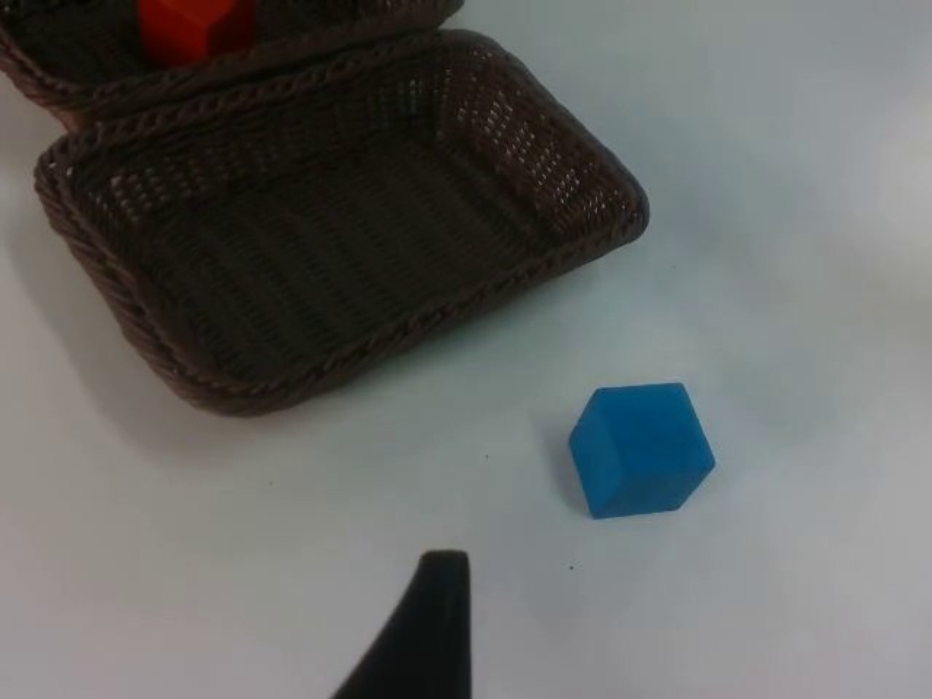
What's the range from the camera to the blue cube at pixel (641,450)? About 42.8 centimeters.
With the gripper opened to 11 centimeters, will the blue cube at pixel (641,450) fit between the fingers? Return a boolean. True
